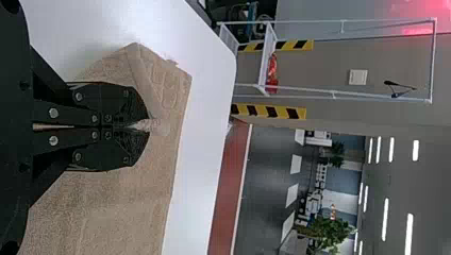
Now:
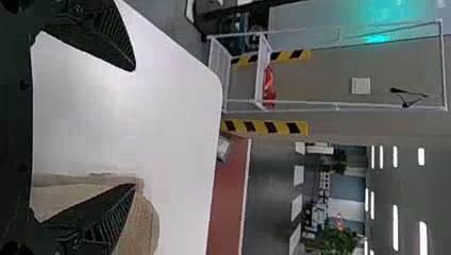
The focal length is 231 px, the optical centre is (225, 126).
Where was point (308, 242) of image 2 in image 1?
[301, 229]
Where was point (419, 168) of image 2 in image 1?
[412, 163]
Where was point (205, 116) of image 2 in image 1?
[224, 82]
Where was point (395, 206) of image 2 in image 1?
[386, 199]
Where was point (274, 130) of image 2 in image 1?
[275, 114]
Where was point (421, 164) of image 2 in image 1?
[415, 158]
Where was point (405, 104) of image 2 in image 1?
[394, 95]
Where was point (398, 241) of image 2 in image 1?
[386, 232]
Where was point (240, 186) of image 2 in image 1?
[240, 168]
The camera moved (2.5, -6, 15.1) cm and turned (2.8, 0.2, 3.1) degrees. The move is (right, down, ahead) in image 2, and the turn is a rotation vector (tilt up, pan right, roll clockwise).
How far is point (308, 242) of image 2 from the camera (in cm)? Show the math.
Same point in image 1: (301, 229)
Lens distortion: small
Without the rotation = (301, 229) rotated by (-2.8, -0.2, -3.1) degrees = (308, 238)
Shift in y = 238 - 242 = -4 px, too small to triangulate
Depth ≈ 760.8 cm
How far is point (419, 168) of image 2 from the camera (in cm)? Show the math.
Same point in image 1: (412, 163)
Lens distortion: small
Without the rotation = (412, 163) rotated by (-2.8, -0.2, -3.1) degrees = (414, 164)
Shift in x = 414 - 419 = -5 px, too small to triangulate
Depth ≈ 508.4 cm
